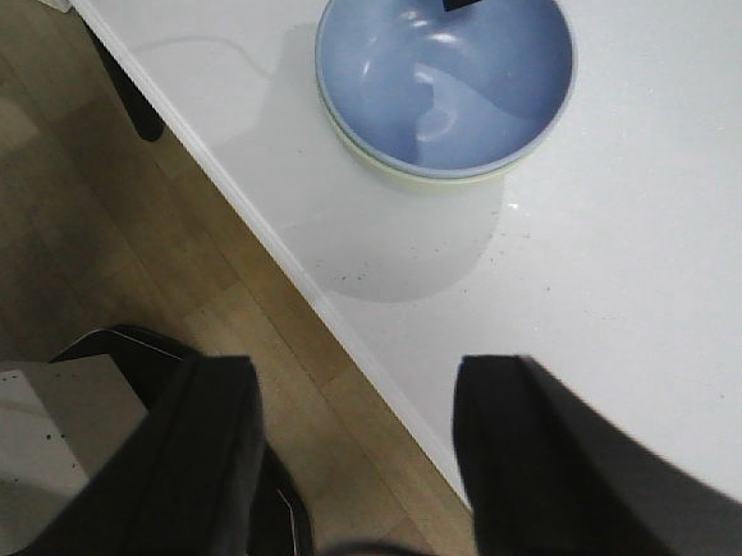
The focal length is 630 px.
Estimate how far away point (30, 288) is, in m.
1.178
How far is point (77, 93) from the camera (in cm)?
131.7
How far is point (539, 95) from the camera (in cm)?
34.9
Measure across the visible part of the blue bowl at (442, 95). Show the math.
Real span ≈ 13.5 cm
Opposite edges: (317, 58), (572, 68)
Span in the image = √((572 − 317)² + (68 − 58)²) = 255 px
